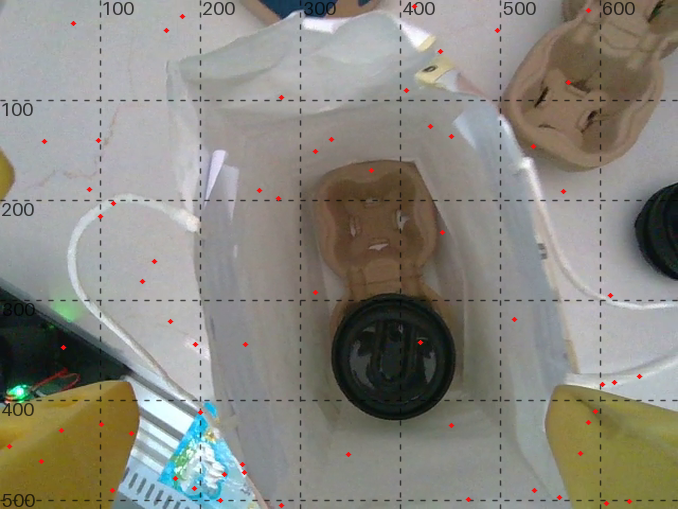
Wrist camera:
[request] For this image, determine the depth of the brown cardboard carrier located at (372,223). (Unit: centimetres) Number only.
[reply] 41.8
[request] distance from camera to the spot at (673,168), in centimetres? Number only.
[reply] 38.6
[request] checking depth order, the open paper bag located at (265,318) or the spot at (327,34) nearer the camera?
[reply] spot at (327,34)
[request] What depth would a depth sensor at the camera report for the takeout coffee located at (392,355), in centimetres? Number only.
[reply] 28.7
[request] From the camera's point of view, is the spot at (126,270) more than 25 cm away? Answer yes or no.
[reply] Yes
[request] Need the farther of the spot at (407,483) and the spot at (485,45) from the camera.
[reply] spot at (485,45)
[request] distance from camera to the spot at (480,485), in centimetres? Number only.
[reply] 20.9
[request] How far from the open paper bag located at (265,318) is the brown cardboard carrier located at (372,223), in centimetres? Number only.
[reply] 21.6
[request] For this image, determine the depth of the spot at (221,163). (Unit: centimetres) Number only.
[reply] 18.5
